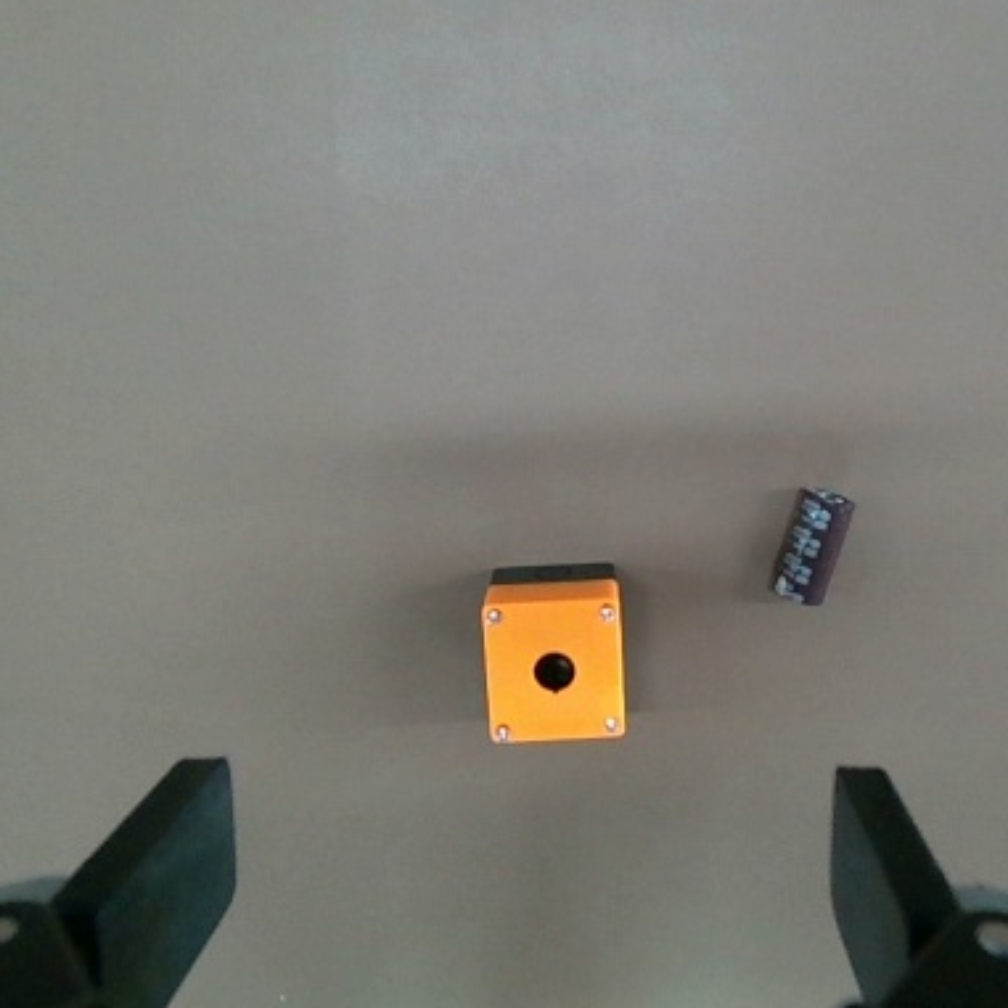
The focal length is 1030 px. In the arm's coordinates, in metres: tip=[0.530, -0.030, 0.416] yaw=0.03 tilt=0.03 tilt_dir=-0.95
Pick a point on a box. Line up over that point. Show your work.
Box: at (554, 665)
Where the gripper would land: (569, 419)
Offset right in the picture: about -0.011 m
Offset up in the picture: about -0.128 m
Picture right, in the arm's axes = (cos(yaw), sin(yaw)) = (cos(0.03), sin(0.03)) = (1.000, 0.030)
Picture up, in the arm's axes = (-sin(yaw), cos(yaw)) = (-0.030, 1.000)
Move = offset right * picture right + offset up * picture up = -0.011 * (1.000, 0.030) + (-0.128) * (-0.030, 1.000) = (-0.007, -0.128) m
Goal = tip + move = (0.530, -0.030) + (-0.007, -0.128) = (0.523, -0.158) m
Length of the move = sqrt((-0.007)^2 + (-0.128)^2) = 0.128 m
Lined up before moving (within 0.02 m)? 0.128 >= 0.02, so no
